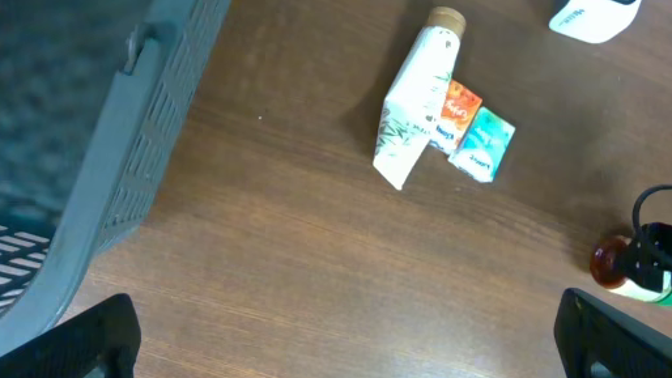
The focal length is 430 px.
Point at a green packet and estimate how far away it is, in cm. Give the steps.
Position in the image: (477, 156)
Edges: (468, 173), (502, 119)
Apparent span = sqrt((502 - 468)**2 + (173 - 119)**2) = 64 px
Actual span ~ 7.7 cm
Distance from the camera = focal length * actual span / apparent span = 430 * 7.7 / 64 = 51.7 cm
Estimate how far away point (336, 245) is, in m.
0.470
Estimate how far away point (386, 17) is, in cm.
52.0
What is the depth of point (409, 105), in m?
0.474
